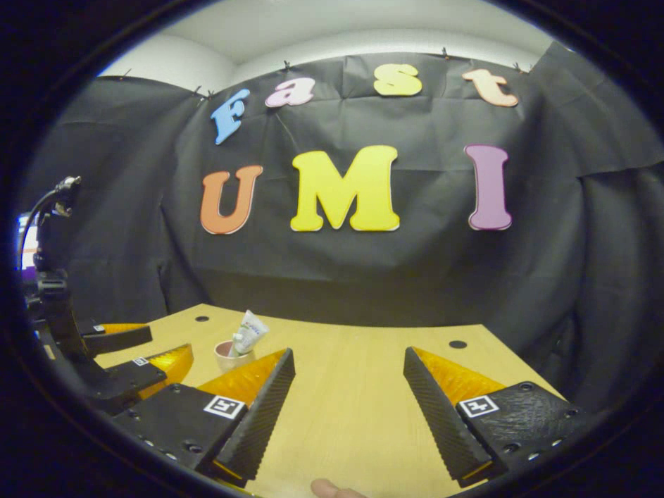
Prompt: what is distance of point 538,194 to the camera
(A) 53 inches (B) 19 inches (C) 38 inches (D) 27 inches
Response: B

Prompt: what is distance of point 251,119 to the camera
(A) 60 inches (B) 9 inches (C) 32 inches (D) 18 inches
Response: C

Prompt: what is distance of point 324,273 to the camera
(A) 15 inches (B) 27 inches (C) 4 inches (D) 8 inches
Response: B

Prompt: what is distance of point 395,400 to the camera
(A) 13 inches (B) 19 inches (C) 9 inches
Response: A

